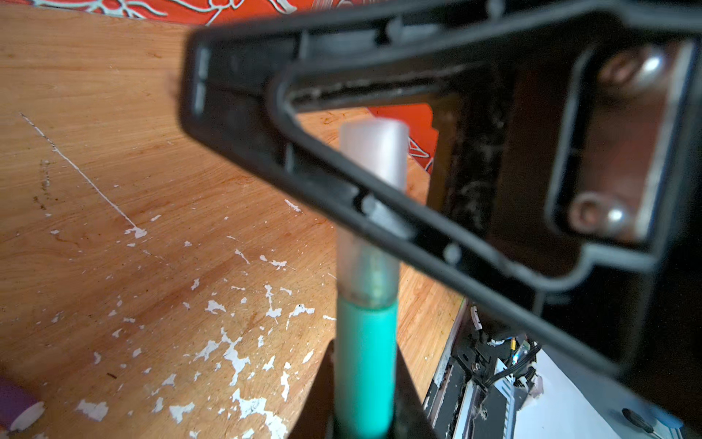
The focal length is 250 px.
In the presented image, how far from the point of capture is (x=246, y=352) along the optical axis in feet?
0.798

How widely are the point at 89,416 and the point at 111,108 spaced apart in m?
0.315

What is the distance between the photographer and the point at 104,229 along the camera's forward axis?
0.791 ft

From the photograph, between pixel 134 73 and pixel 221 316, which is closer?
pixel 221 316

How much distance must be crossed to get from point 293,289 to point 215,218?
0.125 meters

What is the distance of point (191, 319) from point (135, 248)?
0.290 ft

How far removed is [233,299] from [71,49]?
38.8cm

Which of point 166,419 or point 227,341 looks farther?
point 227,341

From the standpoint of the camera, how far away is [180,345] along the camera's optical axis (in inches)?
8.76

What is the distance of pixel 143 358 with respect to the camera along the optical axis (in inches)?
8.14

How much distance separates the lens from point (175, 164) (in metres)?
0.313

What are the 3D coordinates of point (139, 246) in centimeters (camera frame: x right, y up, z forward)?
(-22.0, -3.4, 24.8)

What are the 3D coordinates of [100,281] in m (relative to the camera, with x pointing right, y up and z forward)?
(-0.229, -0.059, 0.219)

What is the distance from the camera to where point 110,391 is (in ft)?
0.619

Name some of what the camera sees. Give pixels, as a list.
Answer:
- green pen (364, 361)
- clear pen cap (373, 152)

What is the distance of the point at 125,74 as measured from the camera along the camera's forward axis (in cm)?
34.8

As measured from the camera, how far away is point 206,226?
0.954ft

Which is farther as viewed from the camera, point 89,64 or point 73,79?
point 89,64
